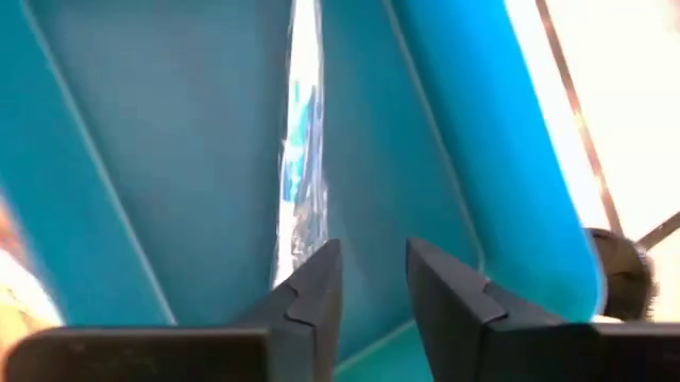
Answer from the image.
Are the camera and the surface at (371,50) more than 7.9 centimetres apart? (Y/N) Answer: Y
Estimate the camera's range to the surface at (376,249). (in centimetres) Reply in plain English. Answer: The distance between the camera and the surface at (376,249) comes out to 18.6 centimetres.
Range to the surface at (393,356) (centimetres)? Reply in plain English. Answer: Along the camera's viewing axis, the surface at (393,356) is 17.2 centimetres out.
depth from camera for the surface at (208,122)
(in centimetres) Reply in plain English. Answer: The z-distance from the camera to the surface at (208,122) is 16.0 centimetres.
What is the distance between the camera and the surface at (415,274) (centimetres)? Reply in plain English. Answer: In camera coordinates, the surface at (415,274) has a depth of 9.2 centimetres.
